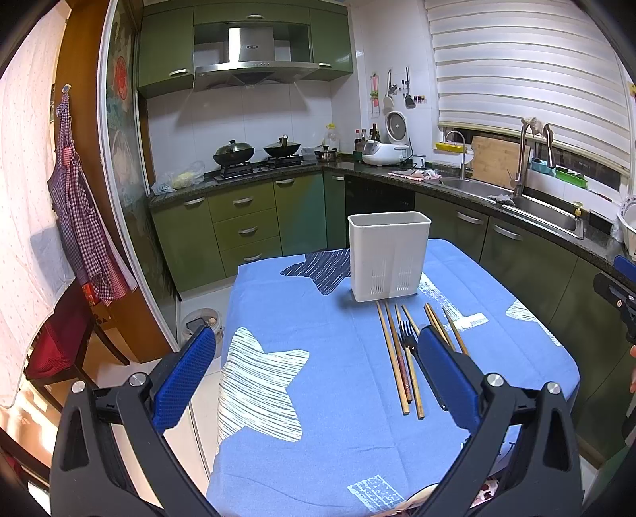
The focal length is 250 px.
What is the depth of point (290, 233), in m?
1.902
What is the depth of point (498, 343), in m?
0.322
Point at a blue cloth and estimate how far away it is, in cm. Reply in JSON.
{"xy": [361, 456], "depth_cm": 21.3}
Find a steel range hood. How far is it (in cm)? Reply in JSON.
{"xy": [250, 61], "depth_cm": 125.1}
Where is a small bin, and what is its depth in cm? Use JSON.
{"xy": [387, 243], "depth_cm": 40.6}
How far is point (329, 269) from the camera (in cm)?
58.8
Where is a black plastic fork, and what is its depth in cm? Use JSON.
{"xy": [407, 338], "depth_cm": 37.1}
